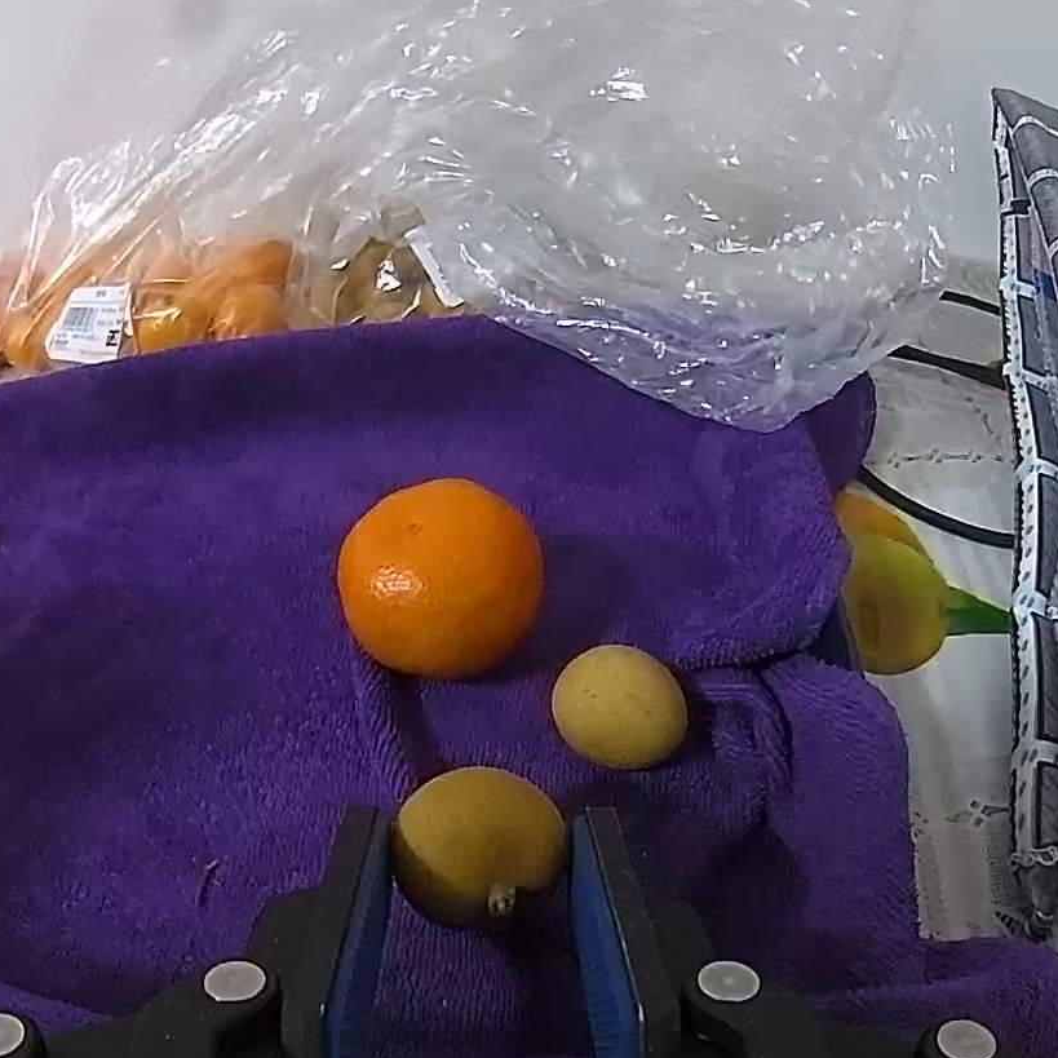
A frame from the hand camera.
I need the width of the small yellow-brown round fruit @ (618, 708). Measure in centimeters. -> About 2.5 centimeters across.
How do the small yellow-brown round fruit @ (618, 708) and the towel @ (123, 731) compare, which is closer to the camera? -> The small yellow-brown round fruit sits closer.
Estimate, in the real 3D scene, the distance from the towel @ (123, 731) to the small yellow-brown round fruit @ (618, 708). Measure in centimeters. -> Approximately 11.4 centimeters.
